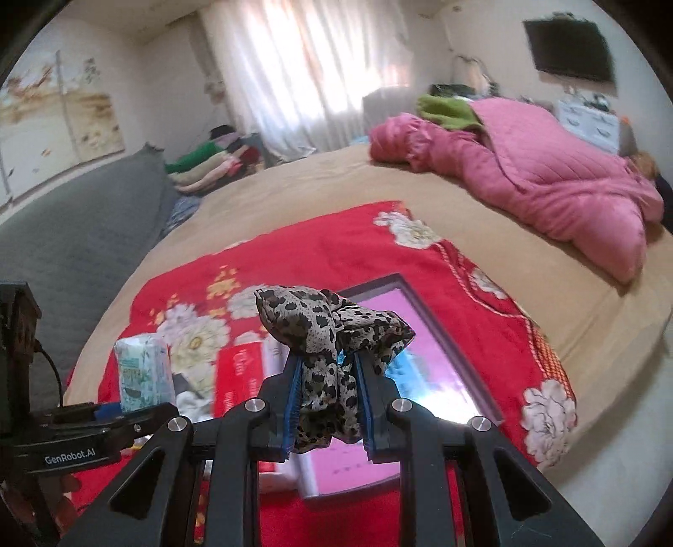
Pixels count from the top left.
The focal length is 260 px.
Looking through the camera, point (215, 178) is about 1695 mm away.
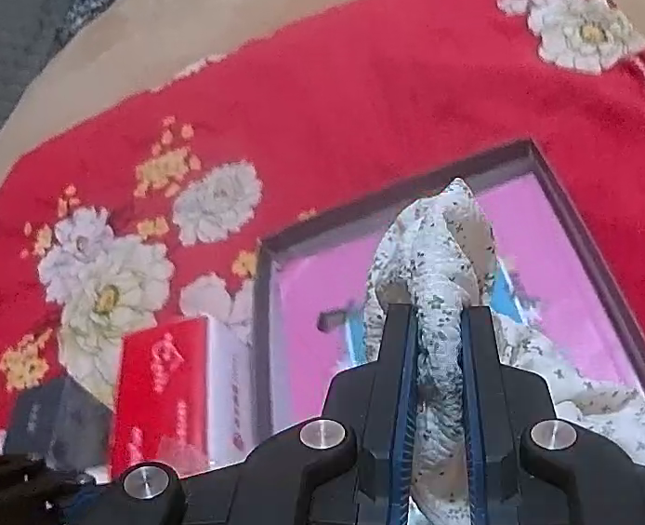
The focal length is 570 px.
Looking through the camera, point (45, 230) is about 701 mm away.
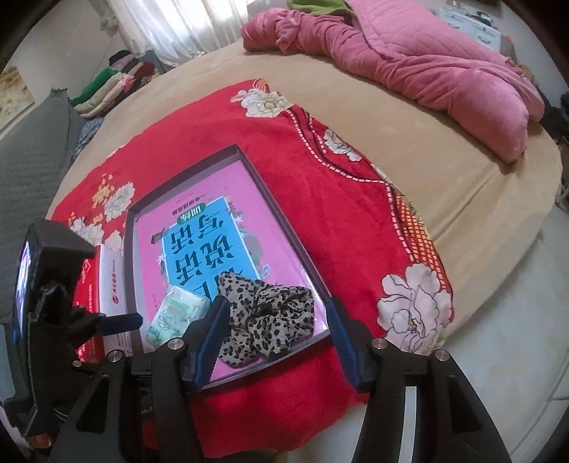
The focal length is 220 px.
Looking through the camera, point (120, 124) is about 739 mm away.
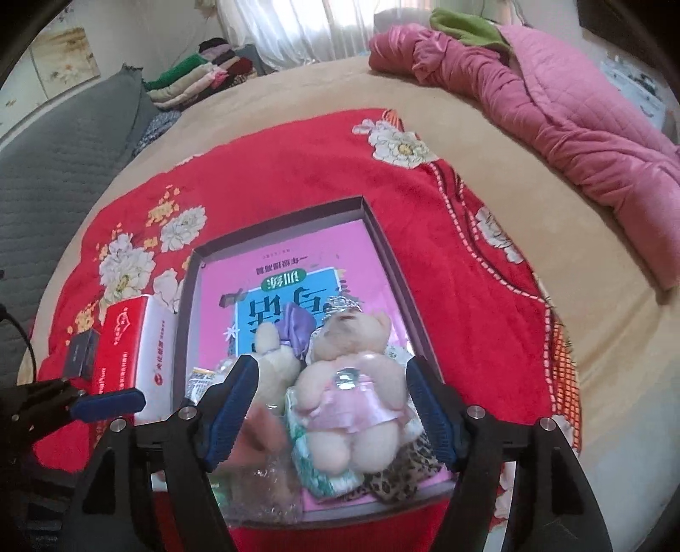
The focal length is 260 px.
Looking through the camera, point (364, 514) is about 128 mm away.
